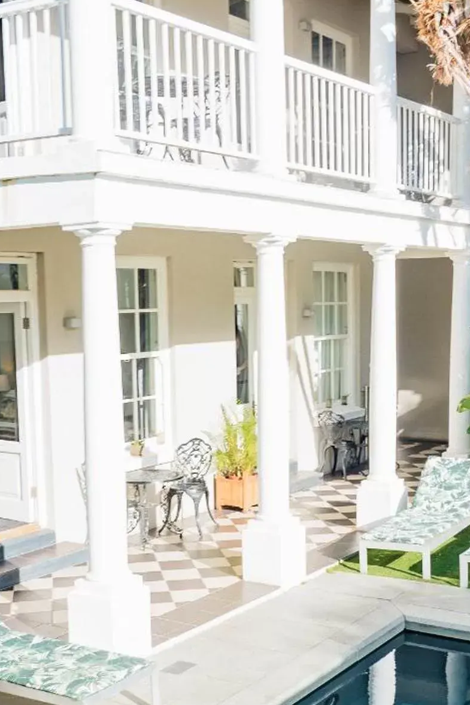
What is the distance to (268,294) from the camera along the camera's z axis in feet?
32.9

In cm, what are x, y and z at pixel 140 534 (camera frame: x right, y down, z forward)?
(-108, 209, 1155)

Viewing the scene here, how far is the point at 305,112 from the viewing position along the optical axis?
10912mm

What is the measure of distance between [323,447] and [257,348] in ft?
13.9

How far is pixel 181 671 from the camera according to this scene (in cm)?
786

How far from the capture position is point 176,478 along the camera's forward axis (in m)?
11.5

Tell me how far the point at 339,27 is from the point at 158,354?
22.5ft

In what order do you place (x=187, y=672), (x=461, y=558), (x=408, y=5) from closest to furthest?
(x=187, y=672), (x=461, y=558), (x=408, y=5)

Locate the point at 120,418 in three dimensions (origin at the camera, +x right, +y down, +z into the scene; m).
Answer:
(-0.91, 0.53, 8.13)

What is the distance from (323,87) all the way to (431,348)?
872 cm

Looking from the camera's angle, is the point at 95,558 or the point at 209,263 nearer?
the point at 95,558

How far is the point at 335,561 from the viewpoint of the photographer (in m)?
10.9

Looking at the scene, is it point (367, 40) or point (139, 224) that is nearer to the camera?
point (139, 224)

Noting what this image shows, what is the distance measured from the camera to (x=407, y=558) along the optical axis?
36.2 feet

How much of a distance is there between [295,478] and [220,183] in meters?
7.14

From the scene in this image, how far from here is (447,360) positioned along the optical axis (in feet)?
61.5

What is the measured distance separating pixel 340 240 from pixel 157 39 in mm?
3780

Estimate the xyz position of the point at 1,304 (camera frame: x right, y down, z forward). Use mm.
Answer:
(-2565, -518, 11387)

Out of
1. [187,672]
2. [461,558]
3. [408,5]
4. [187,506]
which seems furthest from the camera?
[408,5]

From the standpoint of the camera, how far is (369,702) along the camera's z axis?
25.5ft

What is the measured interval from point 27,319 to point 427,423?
9855 millimetres

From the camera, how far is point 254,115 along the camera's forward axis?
9.86 metres

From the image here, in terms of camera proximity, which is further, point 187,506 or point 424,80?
point 424,80
